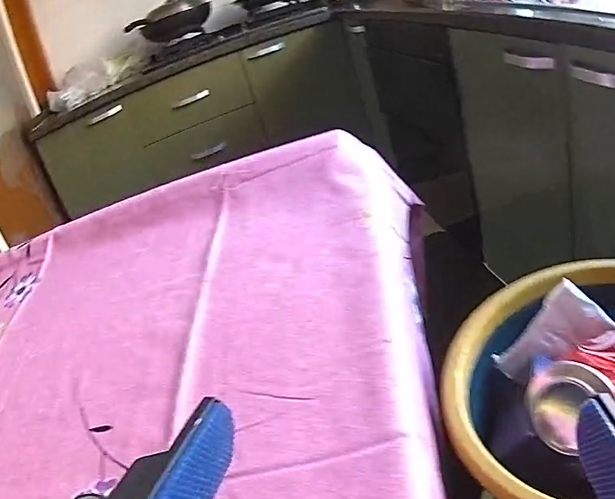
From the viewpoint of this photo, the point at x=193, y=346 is 13.9 inches away.
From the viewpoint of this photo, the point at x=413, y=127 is 57.7 inches away.
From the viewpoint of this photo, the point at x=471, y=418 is 12.0 inches away.
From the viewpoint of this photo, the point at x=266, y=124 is 75.4 inches away.
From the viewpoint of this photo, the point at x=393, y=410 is 9.8 inches away.
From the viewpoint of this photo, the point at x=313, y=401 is 10.8 inches away.
